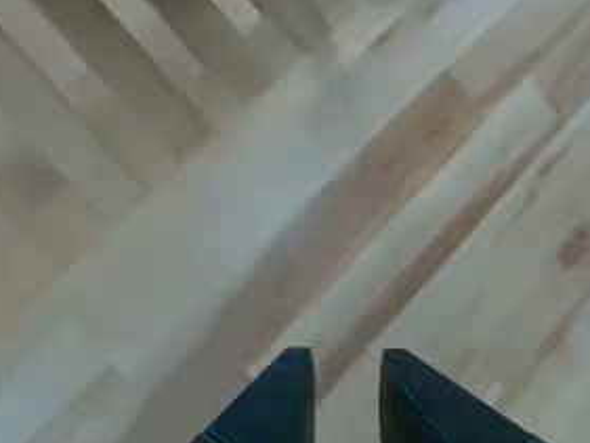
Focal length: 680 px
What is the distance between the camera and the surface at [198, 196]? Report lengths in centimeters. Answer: 37.8 cm
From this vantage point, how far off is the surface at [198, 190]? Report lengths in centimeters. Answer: 37.8 cm
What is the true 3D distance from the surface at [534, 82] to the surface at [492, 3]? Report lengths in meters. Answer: 0.061 m
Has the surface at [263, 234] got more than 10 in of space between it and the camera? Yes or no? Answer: Yes
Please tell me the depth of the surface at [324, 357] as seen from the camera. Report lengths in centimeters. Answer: 39.3 cm
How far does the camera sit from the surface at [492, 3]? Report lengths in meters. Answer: 0.471 m
